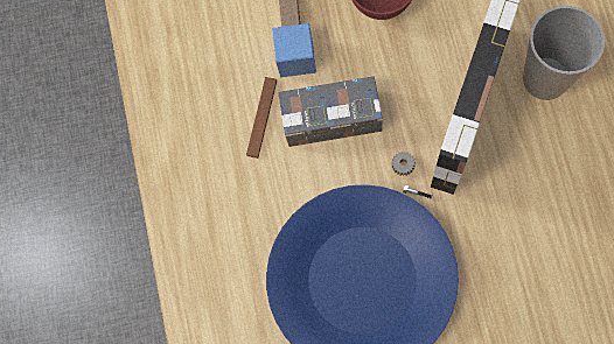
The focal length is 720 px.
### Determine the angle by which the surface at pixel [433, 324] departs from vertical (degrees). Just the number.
66

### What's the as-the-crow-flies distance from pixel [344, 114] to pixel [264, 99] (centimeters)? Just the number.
11.5

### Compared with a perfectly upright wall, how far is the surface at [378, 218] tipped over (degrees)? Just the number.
70

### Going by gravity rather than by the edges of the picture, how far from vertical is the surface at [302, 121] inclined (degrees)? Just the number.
90

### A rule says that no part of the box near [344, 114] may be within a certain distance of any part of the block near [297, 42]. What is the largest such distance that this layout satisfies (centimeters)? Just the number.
3.6

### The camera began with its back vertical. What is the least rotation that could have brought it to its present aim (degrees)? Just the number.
72

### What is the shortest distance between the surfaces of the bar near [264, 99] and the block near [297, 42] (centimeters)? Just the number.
0.6

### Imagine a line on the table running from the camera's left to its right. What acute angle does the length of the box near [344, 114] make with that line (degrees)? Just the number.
9

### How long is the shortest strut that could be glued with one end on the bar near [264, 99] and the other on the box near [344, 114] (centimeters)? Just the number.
1.4

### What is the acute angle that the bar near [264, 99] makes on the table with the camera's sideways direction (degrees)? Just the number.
77

